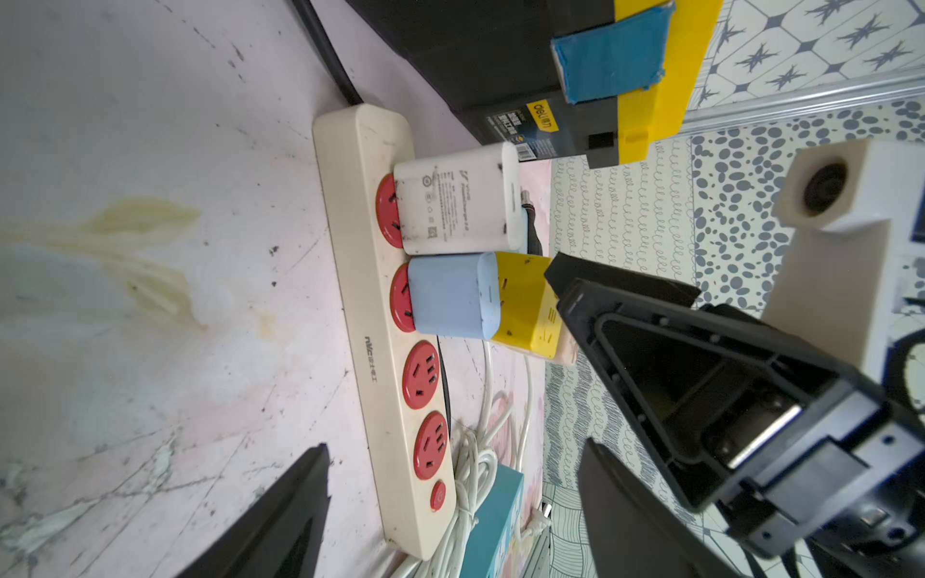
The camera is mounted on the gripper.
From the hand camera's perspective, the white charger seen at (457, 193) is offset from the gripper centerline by 5 cm up.
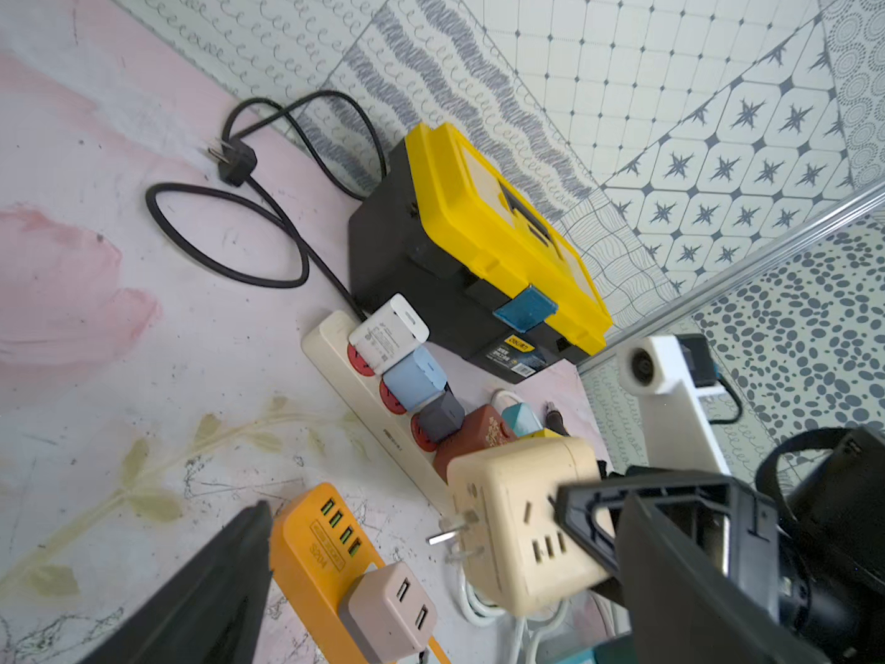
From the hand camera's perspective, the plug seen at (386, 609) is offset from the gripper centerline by 17 cm down.
